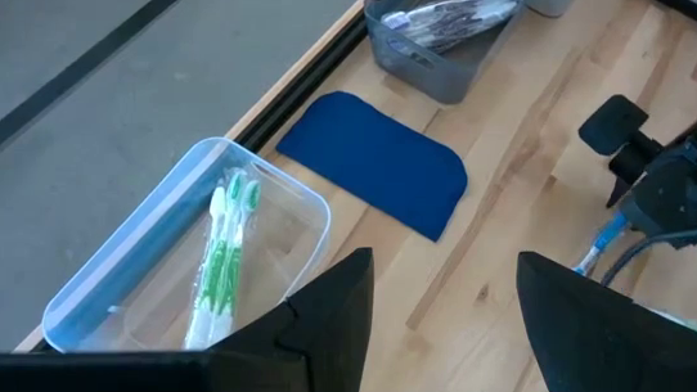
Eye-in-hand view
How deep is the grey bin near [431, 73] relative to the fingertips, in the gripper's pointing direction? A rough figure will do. 36 centimeters
